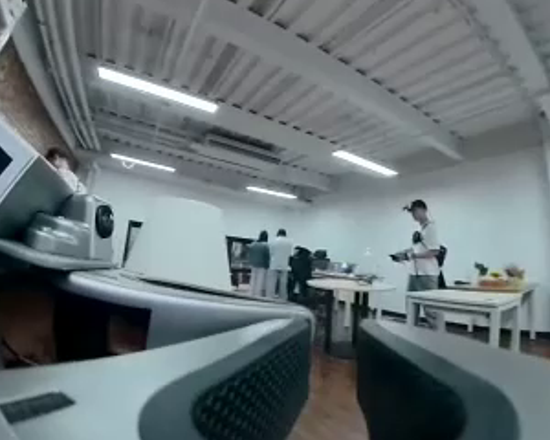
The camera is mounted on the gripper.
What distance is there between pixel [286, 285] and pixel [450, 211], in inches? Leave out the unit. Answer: 129
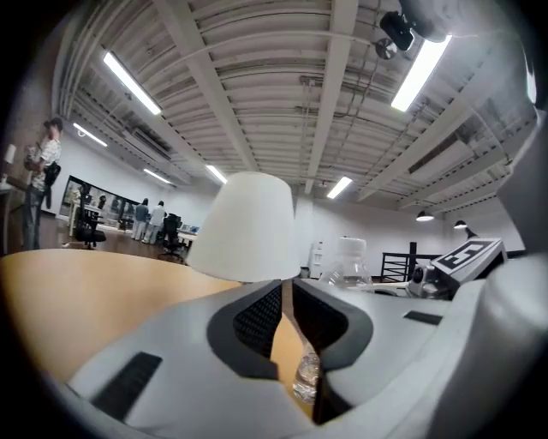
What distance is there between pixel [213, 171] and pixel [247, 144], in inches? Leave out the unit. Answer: 41
